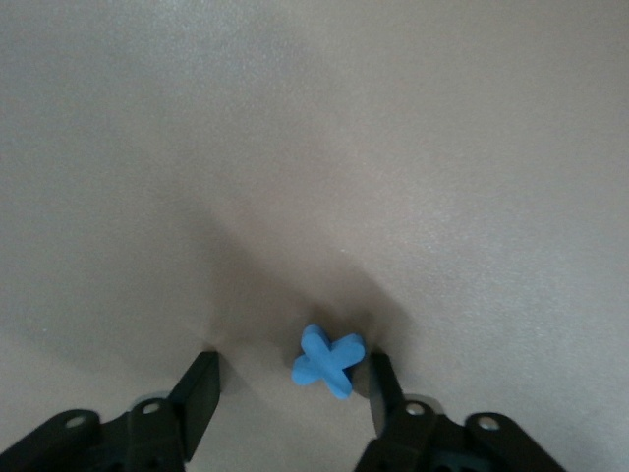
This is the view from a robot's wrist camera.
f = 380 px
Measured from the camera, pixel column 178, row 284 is 14 centimeters away.
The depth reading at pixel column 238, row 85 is 13 centimeters.
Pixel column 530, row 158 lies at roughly 13 centimeters from the camera.
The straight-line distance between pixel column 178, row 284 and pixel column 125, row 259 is 2 centimeters.
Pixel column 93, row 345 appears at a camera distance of 15 centimeters.
